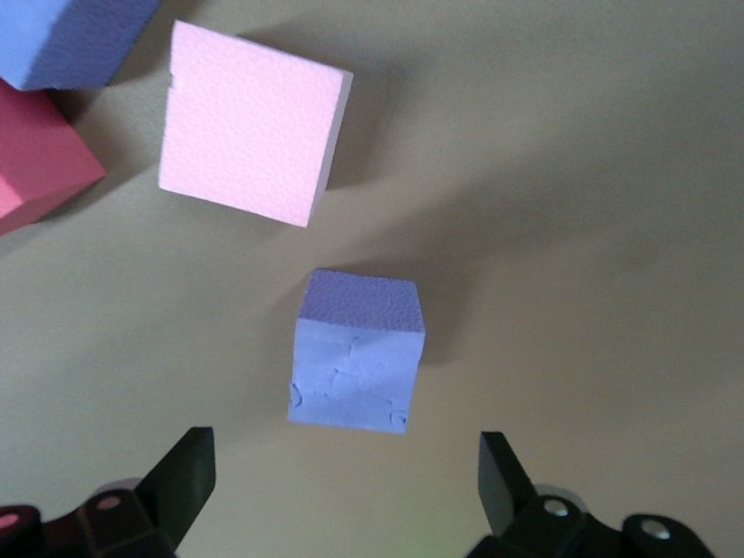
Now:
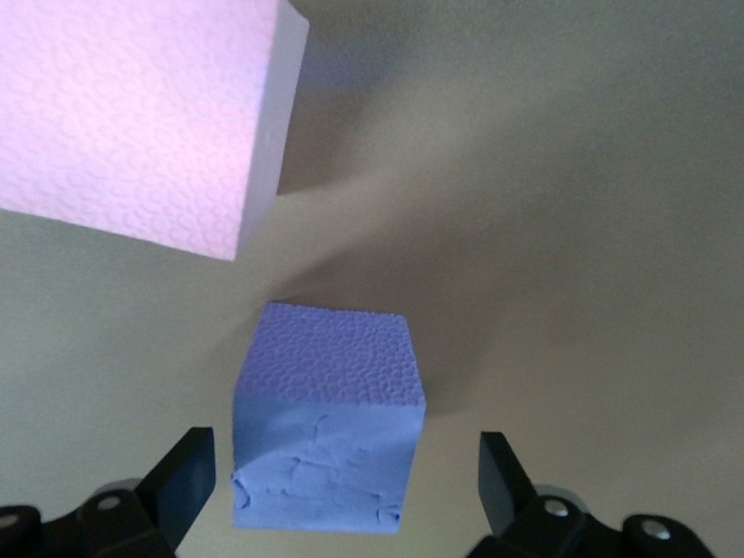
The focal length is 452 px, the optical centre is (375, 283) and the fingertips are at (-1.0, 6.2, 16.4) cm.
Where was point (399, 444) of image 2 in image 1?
[406, 361]
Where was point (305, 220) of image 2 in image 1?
[345, 208]
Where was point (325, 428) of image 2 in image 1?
[356, 348]
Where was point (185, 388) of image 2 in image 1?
[250, 333]
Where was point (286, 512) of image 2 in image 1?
[326, 411]
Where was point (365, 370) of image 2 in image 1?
[385, 311]
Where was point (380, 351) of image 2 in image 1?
[396, 301]
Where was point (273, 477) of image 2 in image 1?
[319, 383]
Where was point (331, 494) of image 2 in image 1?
[359, 398]
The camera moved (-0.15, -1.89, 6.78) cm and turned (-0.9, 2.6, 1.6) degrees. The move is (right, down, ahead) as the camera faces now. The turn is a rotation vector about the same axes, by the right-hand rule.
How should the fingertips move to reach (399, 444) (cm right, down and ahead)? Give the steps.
In image 1: (406, 361)
Lens distortion: small
With the camera's turn undone = (406, 361) rotated by (0.9, -2.6, -1.6) degrees = (387, 353)
Shift in y = 353 - 444 = -91 px
Pixels from centre = 353 - 283 = 70 px
Depth = (focal length * move down - pixels from centre * move ahead) / shift = (452 * (-1.89) - 70 * 6.78) / (-91) = (-854.28 - 474.6) / (-91) = -1328.88 / (-91) = 14.6 cm
Right of the camera = (x - centre x) * depth / focal length = (399 - 375) * 14.6 / 452 = 0.8 cm
Down from the camera = (y - centre y) * depth / focal length = (444 - 283) * 14.6 / 452 = 5.2 cm
From the fingertips = (right, down, depth) - fingertips = (0.8, 5.2, 14.6) - (-1.0, 6.2, 16.4) = (1.8, -1.0, -1.8) cm
Would closing now pinch that exact spot? maybe
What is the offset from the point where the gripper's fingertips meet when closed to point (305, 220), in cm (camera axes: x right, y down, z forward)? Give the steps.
In image 1: (345, 208)
Lens distortion: small
With the camera's turn undone = (345, 208) rotated by (0.9, -2.6, -1.6) degrees = (322, 202)
Shift in y = 202 - 220 = -18 px
Pixels from centre = 202 - 283 = -81 px
Depth = (focal length * move down - pixels from centre * move ahead) / shift = (452 * (-1.89) - (-81) * 6.78) / (-18) = (-854.28 - (-549.18)) / (-18) = -305.1 / (-18) = 17.0 cm
Right of the camera = (x - centre x) * depth / focal length = (305 - 375) * 17.0 / 452 = -2.6 cm
Down from the camera = (y - centre y) * depth / focal length = (220 - 283) * 17.0 / 452 = -2.4 cm
From the fingertips = (right, down, depth) - fingertips = (-2.6, -2.4, 17.0) - (-1.0, 6.2, 16.4) = (-1.6, -8.6, 0.6) cm
Would closing now pinch that exact spot? no
